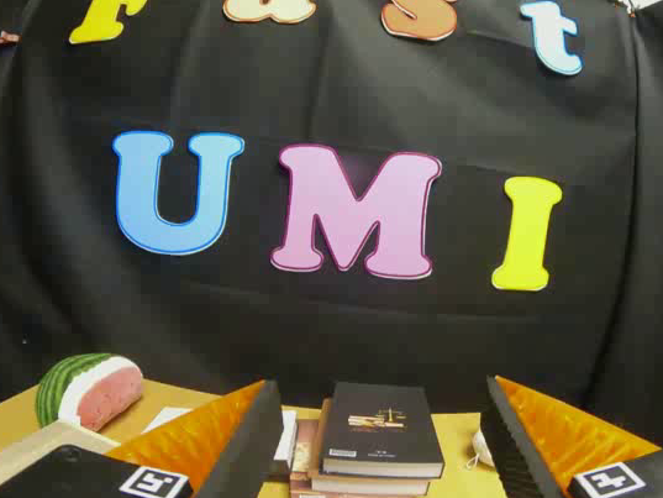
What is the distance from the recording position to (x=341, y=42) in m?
0.865

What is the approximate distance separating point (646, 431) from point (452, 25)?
140.1 centimetres

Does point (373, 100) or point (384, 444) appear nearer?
point (384, 444)

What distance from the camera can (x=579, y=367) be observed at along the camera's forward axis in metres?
0.970

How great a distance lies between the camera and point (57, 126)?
89.8 cm

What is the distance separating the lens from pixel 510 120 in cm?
89.0

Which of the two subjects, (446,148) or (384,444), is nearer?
(384,444)

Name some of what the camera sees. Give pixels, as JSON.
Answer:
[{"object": "flat pale board", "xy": [14, 462]}]

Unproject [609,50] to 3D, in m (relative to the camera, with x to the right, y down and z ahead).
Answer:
(0.811, -0.678, 0.856)

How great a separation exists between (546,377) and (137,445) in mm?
1145

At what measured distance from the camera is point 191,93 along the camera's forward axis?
896 mm

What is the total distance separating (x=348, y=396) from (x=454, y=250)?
47.0cm

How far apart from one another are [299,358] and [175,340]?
31.9cm

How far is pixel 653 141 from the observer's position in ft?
2.780

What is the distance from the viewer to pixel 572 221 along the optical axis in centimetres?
92.0

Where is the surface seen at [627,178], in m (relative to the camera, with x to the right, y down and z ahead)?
(0.828, -0.217, 0.904)

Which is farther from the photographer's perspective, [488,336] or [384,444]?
[488,336]

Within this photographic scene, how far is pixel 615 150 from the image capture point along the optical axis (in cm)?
89.4
